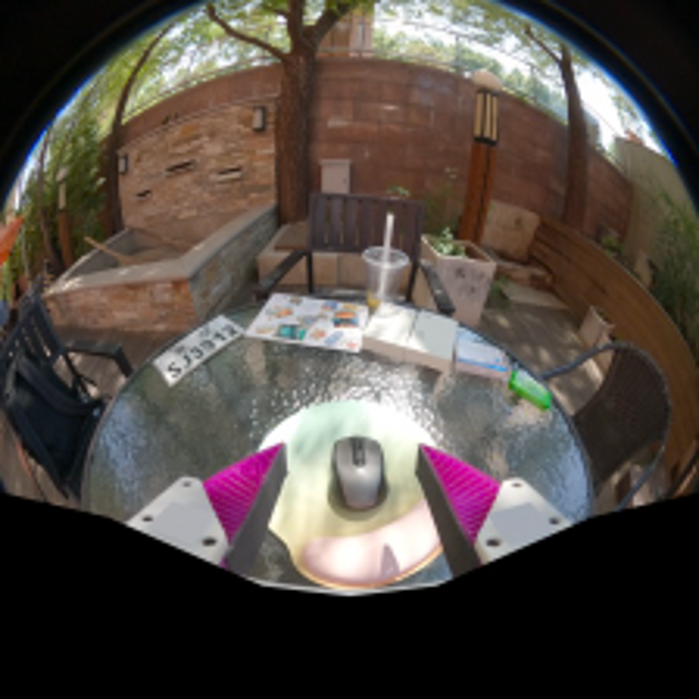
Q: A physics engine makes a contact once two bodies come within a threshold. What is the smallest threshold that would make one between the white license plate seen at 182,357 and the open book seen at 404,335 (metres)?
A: 0.223 m
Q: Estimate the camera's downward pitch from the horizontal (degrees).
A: 41 degrees
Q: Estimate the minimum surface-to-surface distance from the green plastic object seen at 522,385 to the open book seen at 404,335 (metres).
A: 0.107 m
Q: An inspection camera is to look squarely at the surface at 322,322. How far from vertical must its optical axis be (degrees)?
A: 1 degree
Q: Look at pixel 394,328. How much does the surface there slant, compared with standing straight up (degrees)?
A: 88 degrees
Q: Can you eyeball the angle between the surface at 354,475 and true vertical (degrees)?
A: 88 degrees
